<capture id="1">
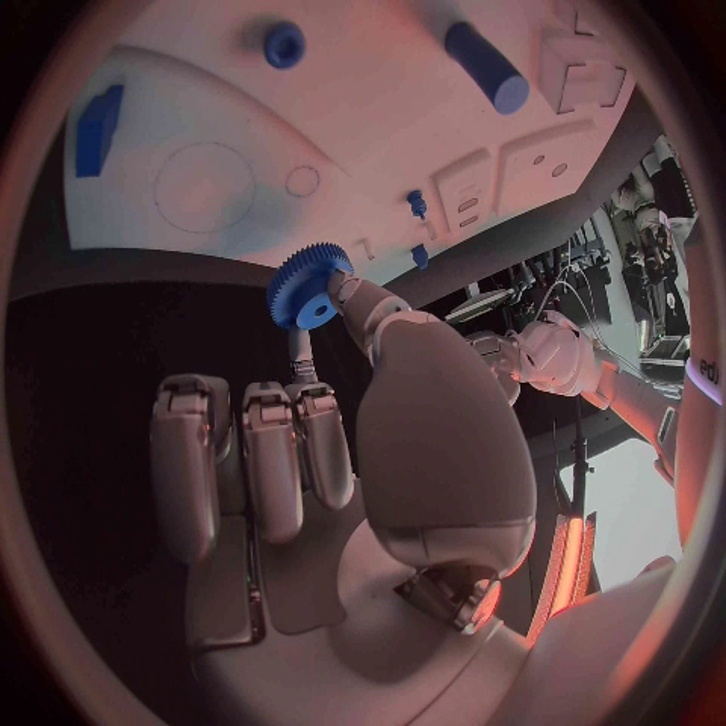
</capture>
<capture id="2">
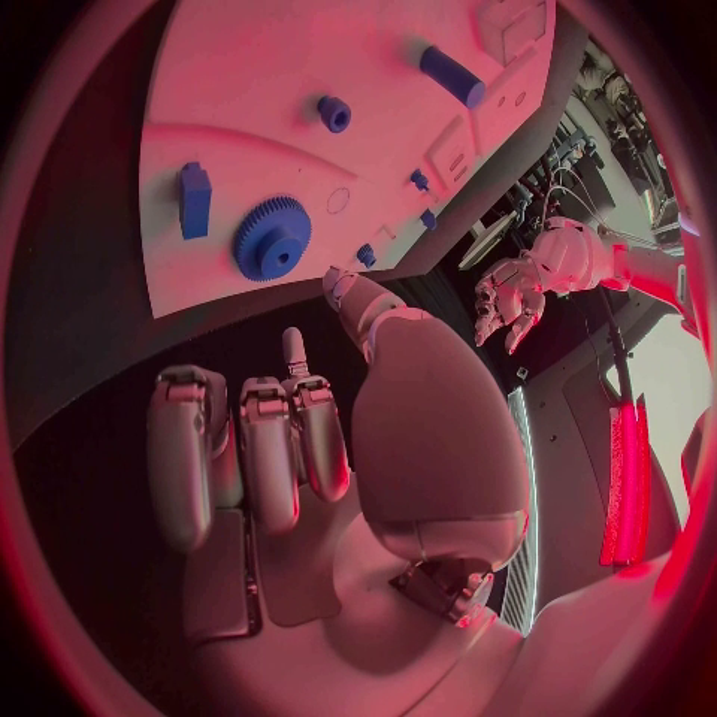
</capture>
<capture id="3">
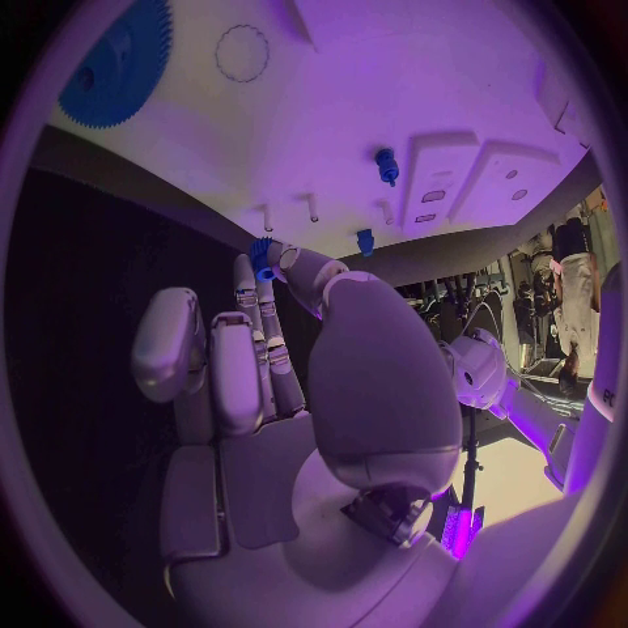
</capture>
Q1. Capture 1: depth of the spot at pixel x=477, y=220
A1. 20.5cm

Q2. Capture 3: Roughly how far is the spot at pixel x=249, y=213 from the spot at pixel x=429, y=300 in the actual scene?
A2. 152.8cm

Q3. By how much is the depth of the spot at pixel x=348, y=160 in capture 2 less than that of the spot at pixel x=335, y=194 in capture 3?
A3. 2.4cm

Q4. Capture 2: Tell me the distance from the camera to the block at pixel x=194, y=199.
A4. 6.0cm

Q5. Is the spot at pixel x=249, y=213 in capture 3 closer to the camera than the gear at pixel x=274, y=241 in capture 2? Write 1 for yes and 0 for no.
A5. 0

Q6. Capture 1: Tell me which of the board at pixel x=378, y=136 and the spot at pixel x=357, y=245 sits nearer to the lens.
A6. The board at pixel x=378, y=136

